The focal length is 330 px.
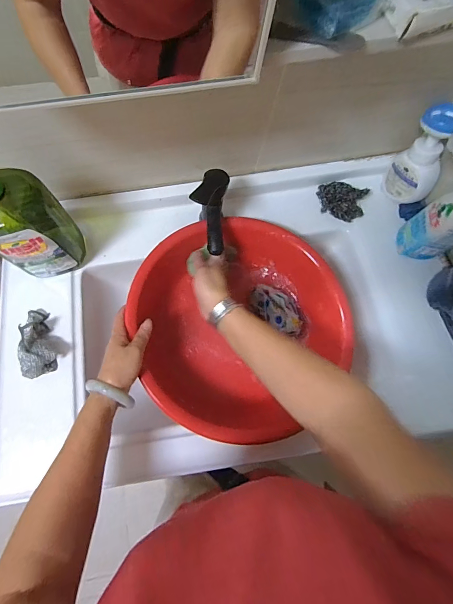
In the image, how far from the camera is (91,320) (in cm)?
60.3

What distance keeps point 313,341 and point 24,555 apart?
0.481m

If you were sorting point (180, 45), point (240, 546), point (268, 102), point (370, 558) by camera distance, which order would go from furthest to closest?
point (180, 45), point (268, 102), point (240, 546), point (370, 558)

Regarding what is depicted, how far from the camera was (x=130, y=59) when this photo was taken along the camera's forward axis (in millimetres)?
650

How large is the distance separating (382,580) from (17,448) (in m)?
0.527

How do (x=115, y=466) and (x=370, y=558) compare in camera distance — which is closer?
(x=370, y=558)

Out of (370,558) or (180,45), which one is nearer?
(370,558)

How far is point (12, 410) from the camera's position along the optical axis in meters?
0.547

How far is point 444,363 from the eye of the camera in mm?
619

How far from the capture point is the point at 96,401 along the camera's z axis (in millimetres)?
446

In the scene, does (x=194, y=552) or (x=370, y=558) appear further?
(x=194, y=552)

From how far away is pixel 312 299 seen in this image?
2.053 feet

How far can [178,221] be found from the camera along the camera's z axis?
2.096ft

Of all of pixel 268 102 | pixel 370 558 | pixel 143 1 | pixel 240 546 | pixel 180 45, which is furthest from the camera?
pixel 180 45

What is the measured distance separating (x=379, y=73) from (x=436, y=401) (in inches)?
19.78

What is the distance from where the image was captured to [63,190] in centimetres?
55.3

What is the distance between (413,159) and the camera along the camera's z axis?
581 millimetres

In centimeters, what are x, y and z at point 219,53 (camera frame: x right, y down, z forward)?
(-1.1, -43.8, 52.5)

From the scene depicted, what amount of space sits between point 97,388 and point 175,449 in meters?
0.191

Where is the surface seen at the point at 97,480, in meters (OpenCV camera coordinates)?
(-0.159, 0.209, 0.426)

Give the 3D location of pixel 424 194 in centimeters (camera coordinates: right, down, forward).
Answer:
(35.1, -20.0, 62.3)

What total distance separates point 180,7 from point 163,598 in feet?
2.608

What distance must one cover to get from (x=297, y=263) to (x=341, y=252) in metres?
0.107
